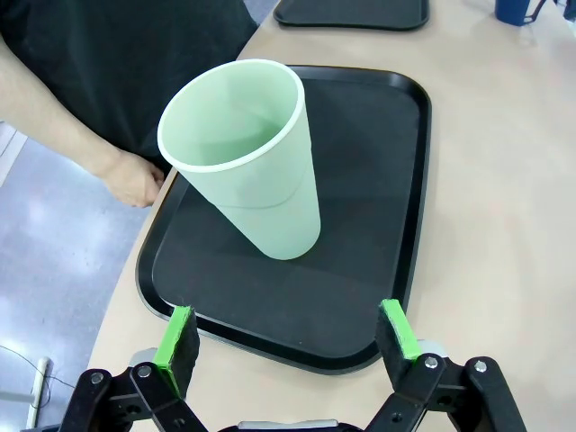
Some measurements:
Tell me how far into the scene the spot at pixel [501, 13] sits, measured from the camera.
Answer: That's 15.3 in.
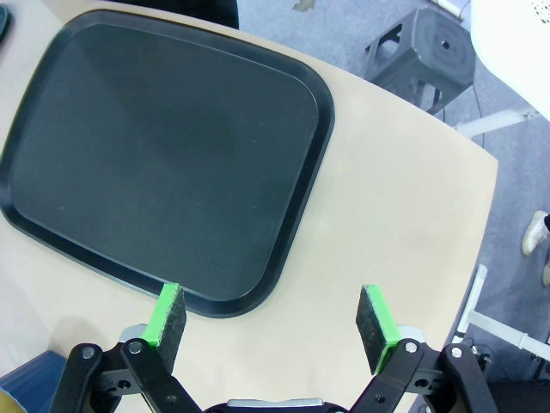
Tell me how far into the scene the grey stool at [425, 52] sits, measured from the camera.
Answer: That's 32.7 in.
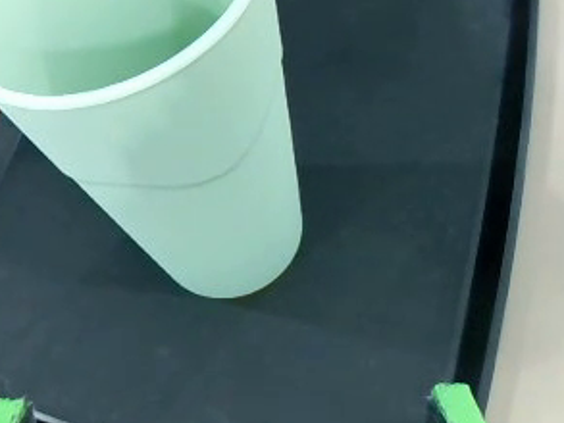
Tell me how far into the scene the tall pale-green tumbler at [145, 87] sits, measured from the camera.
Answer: That's 5.8 in.
